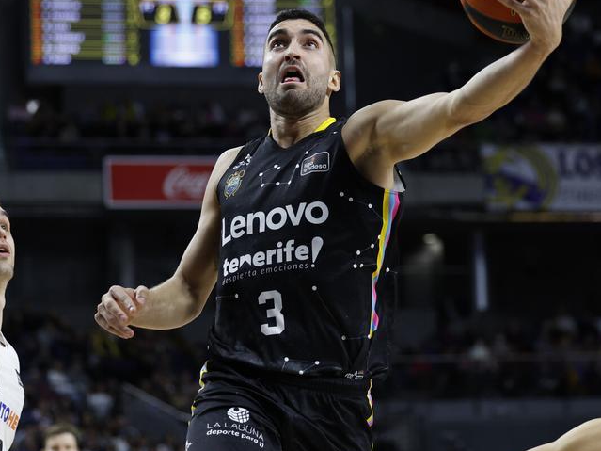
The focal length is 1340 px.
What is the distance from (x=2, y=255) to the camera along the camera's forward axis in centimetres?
485

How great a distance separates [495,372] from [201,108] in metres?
8.14

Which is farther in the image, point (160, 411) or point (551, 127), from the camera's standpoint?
point (551, 127)

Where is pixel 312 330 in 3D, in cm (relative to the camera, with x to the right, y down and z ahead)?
(4, 34, 434)

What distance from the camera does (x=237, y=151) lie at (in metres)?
4.92

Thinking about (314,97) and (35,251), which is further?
(35,251)

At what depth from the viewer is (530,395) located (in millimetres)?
21850

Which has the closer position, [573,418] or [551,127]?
[573,418]

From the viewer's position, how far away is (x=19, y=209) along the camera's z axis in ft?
81.0

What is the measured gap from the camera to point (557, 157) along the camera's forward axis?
2508 cm

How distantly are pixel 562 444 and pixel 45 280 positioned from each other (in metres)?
22.4

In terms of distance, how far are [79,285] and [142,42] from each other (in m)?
6.39

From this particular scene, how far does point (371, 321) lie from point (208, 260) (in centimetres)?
78

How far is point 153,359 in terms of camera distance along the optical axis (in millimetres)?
22403

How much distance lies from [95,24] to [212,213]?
1841 centimetres

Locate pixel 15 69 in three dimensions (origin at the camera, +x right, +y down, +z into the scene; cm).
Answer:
(-569, -312, 2648)

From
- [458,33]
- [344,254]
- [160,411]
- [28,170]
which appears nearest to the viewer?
[344,254]

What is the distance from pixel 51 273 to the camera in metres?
27.0

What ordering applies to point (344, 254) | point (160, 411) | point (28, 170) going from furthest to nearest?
point (28, 170) > point (160, 411) > point (344, 254)

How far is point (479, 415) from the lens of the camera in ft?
70.3

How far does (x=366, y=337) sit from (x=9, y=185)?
20.3m

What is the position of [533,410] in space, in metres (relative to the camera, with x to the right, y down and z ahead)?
(3.73, 2.95, 21.72)

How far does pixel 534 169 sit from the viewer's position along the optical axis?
25.0m
